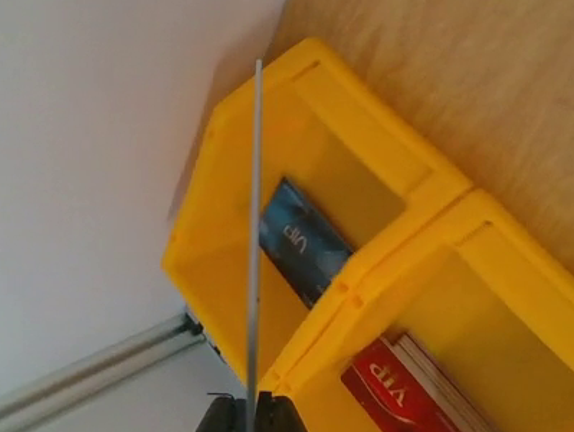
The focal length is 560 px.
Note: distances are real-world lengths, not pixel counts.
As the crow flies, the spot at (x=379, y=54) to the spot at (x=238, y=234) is 16.6 cm.
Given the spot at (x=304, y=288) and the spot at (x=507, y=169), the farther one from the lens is the spot at (x=304, y=288).
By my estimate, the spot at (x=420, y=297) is 33.4 cm from the camera.
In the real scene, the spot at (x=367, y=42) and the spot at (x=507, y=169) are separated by 10.2 cm, point to point.
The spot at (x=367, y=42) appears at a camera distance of 31.7 cm.
